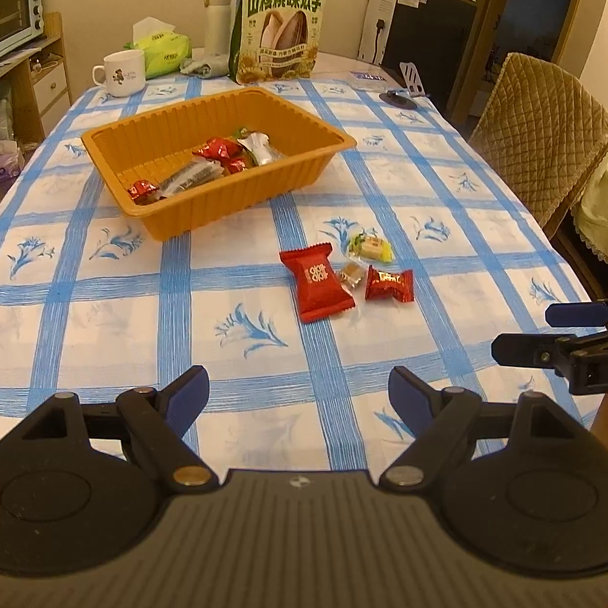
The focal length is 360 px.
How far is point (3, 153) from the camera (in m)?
0.81
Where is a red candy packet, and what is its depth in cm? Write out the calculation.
Pixel: (323, 297)
Opposite edges: (306, 248), (329, 315)
Apparent size = sqrt((329 - 306)**2 + (315 - 248)**2) = 71 px
Real size ~ 6.4 cm
Distance = focal length * real size / apparent size = 360 * 6.4 / 71 = 32.5 cm
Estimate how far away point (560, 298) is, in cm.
37.5
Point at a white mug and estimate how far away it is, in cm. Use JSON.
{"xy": [123, 68], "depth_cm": 53.7}
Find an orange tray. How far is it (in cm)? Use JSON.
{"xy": [147, 145], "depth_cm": 42.2}
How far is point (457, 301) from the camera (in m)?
0.35
